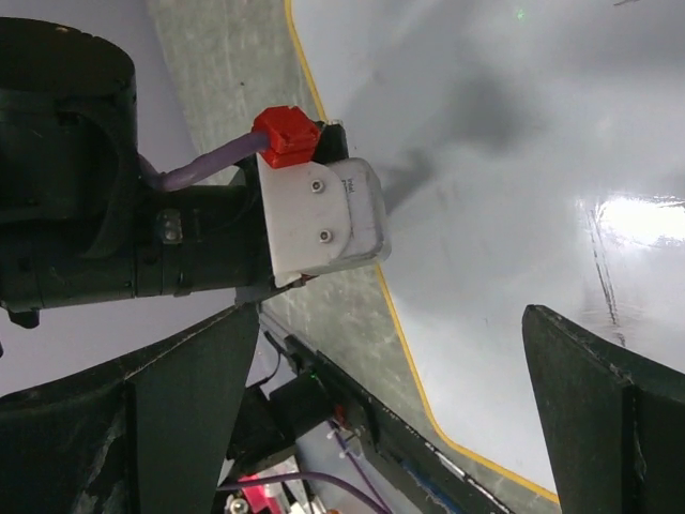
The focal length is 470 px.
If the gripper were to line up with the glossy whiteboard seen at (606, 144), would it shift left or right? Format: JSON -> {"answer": "right"}
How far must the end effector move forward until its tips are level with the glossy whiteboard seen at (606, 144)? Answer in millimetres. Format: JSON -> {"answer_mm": 61}
